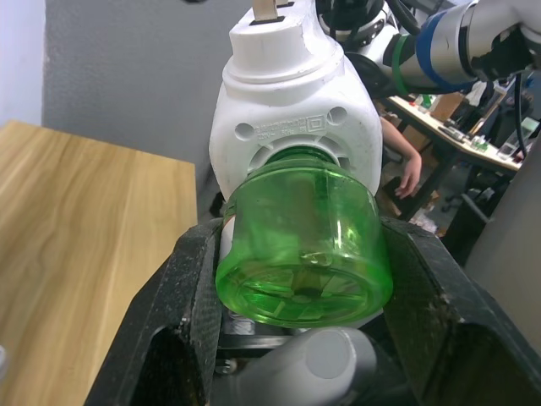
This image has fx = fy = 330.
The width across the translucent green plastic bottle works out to 1.4 inches.
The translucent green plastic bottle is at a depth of 2.7 inches.
